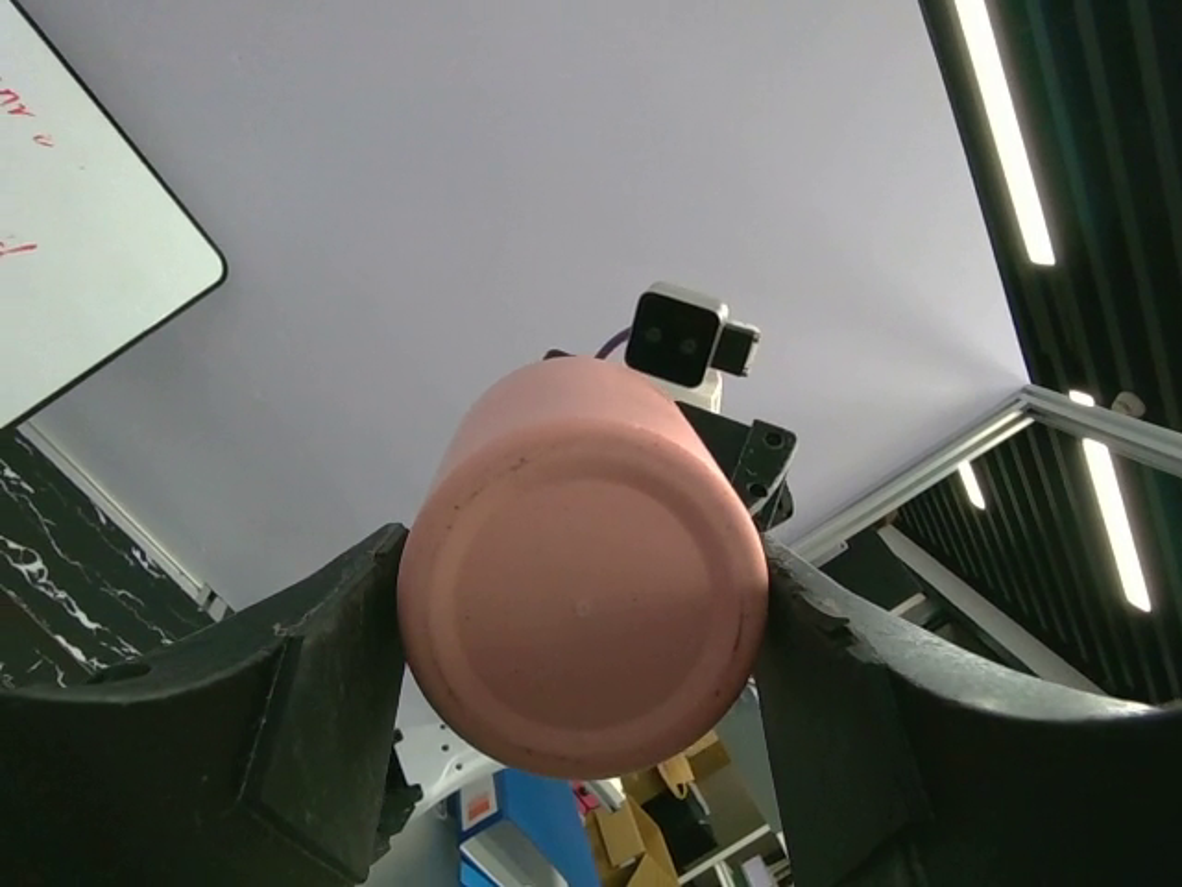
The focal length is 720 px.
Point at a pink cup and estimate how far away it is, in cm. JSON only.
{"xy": [584, 571], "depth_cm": 11.6}
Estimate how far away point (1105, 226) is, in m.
2.30
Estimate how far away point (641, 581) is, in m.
0.12
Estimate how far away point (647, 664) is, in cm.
11.9
